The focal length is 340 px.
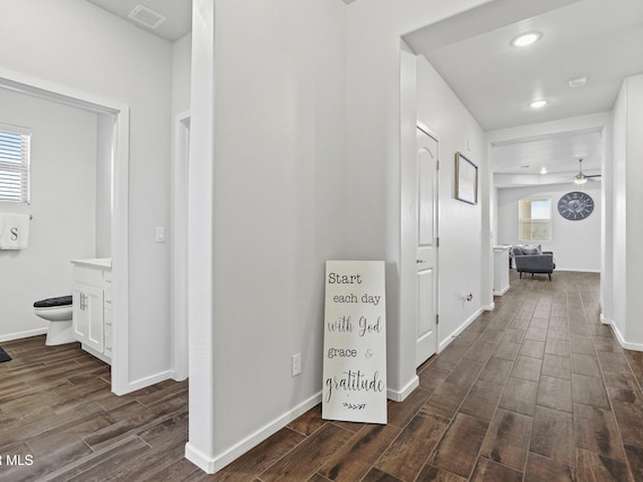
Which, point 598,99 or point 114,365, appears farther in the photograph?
point 598,99

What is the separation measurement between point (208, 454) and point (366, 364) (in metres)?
1.00

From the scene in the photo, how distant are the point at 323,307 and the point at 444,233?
70.0 inches

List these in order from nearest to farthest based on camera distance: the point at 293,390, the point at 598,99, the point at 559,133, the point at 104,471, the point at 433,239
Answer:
1. the point at 104,471
2. the point at 293,390
3. the point at 433,239
4. the point at 598,99
5. the point at 559,133

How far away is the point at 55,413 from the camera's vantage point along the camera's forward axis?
211 centimetres

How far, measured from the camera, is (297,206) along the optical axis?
204 cm

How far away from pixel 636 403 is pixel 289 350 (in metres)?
2.32

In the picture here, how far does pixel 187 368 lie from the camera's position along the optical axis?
8.73 feet

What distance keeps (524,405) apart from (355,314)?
4.16ft

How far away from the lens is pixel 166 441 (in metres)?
1.81

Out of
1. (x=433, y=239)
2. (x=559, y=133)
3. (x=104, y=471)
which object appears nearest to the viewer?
(x=104, y=471)

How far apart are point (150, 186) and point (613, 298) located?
523 centimetres

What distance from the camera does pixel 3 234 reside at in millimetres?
3524

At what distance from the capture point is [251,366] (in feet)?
5.76

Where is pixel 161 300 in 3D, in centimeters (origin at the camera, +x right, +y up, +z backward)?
(-127, -47, -266)

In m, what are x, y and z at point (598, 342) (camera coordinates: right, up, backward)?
(2.87, -1.06, -3.57)

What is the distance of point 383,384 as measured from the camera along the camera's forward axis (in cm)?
208

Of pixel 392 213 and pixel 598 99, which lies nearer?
pixel 392 213

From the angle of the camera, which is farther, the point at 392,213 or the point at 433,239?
the point at 433,239

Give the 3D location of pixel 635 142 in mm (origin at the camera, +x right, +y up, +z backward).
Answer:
(3074, 963, -3374)

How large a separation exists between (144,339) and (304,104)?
6.76 feet

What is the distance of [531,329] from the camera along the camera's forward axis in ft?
13.3

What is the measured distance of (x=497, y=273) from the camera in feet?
20.9
